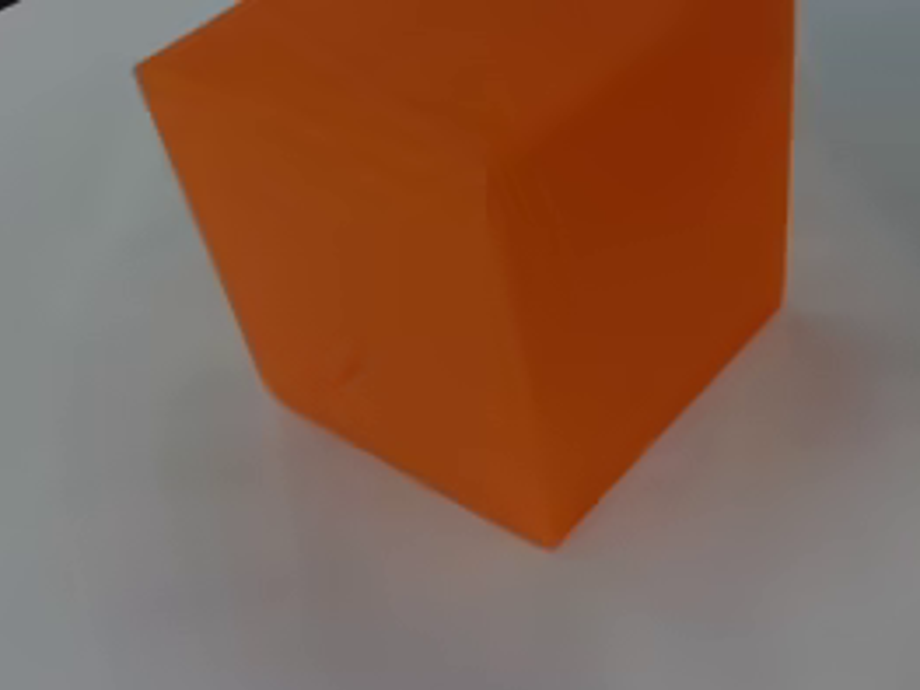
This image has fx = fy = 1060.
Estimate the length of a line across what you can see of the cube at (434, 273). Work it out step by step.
Real size ≈ 14.7 cm
Edge pixels: (222, 273), (781, 273)
Size in the image = 781 - 222 = 559 px
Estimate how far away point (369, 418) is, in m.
0.273
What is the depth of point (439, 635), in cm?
24.0
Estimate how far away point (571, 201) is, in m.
0.209
